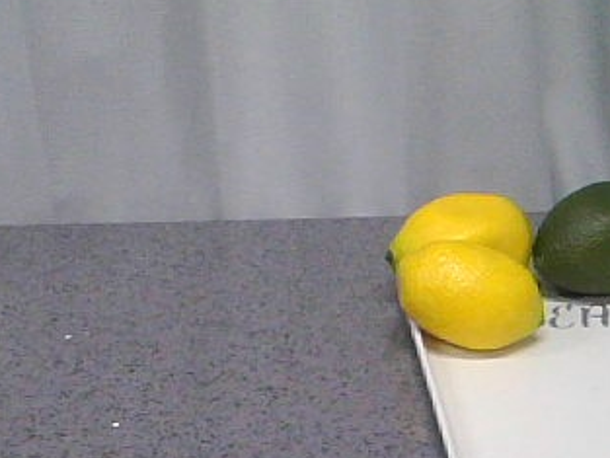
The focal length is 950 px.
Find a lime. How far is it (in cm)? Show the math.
Pixel: (609, 234)
Edge pixels: (604, 182), (604, 293)
Size in the image = 293 − 182 = 111 px
Actual size ≈ 6.5 cm
Depth = focal length × actual size / size in the image = 950 × 6.5 / 111 = 55.6 cm
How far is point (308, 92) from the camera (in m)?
0.675
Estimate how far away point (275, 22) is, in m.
0.649
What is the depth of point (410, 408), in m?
0.483
